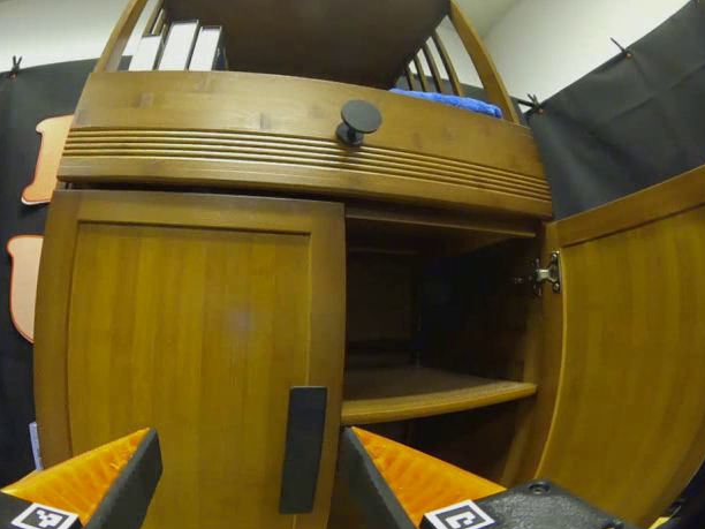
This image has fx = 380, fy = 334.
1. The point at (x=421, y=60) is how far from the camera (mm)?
That's 761 millimeters.
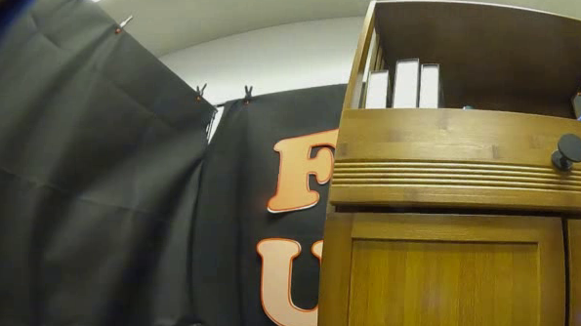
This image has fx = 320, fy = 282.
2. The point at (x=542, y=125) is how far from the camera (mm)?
That's 288 millimeters.
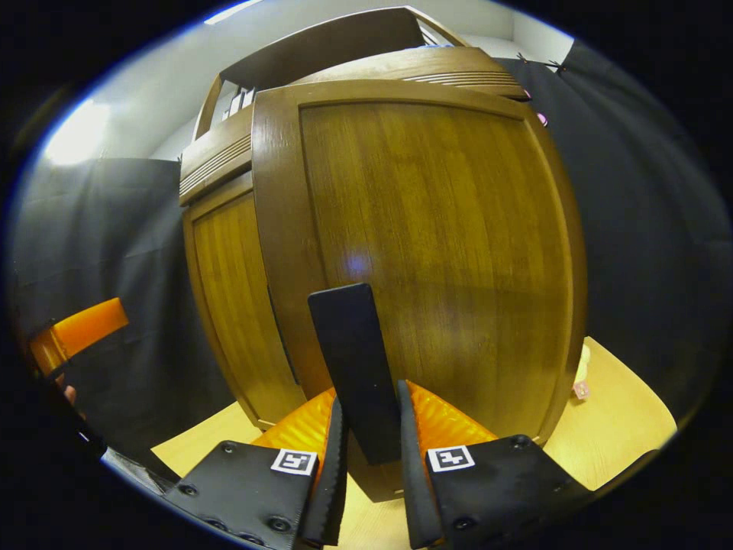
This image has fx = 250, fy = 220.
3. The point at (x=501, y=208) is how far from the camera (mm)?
That's 155 millimeters.
